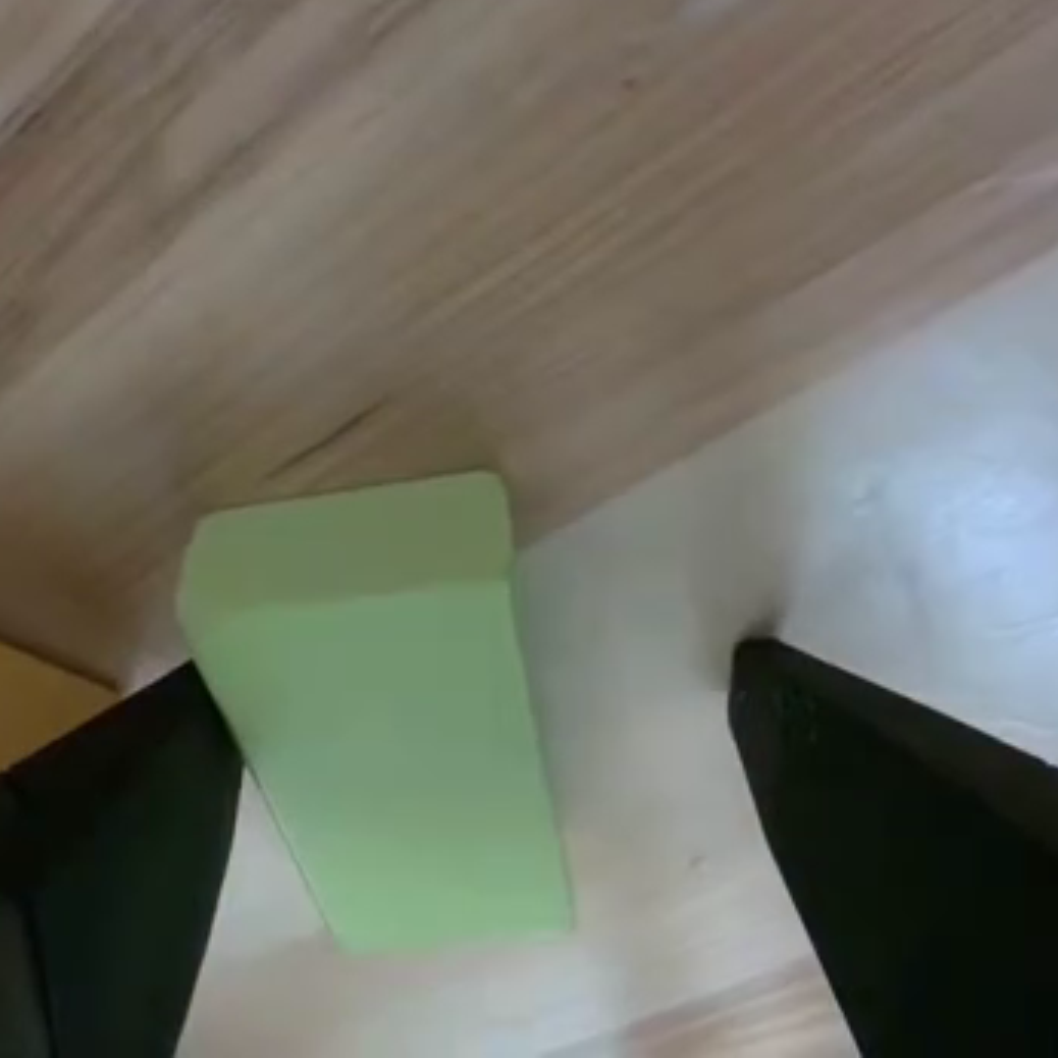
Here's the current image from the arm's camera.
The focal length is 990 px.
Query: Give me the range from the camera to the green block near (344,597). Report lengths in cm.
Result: Around 8.0 cm
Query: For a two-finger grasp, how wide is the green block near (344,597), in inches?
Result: Around 1.1 in
